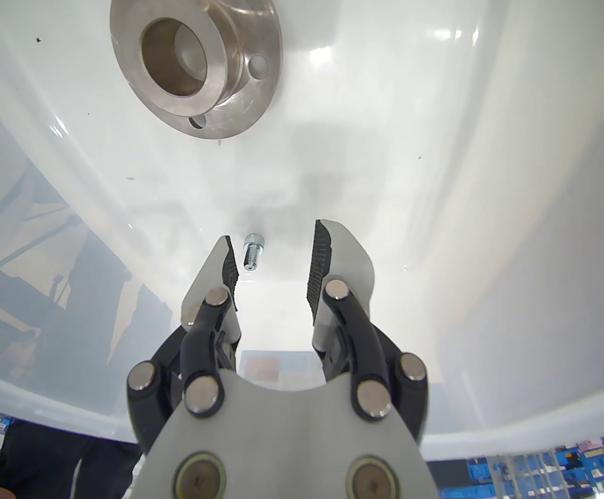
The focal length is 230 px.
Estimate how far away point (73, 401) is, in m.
0.094
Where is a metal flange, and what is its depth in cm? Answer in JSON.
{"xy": [196, 65], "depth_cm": 7.7}
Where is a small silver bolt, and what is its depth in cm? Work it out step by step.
Position in the image: (250, 253)
Edge pixels: (251, 271), (254, 233)
Apparent span = √((254 − 251)² + (271 − 233)²) = 38 px
True span ≈ 2.3 cm
Depth = focal length × true span / apparent span = 230 × 2.3 / 38 = 13.9 cm
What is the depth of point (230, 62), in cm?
6.2
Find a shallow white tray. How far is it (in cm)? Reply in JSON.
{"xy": [473, 188], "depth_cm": 10.9}
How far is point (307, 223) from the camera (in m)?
0.131
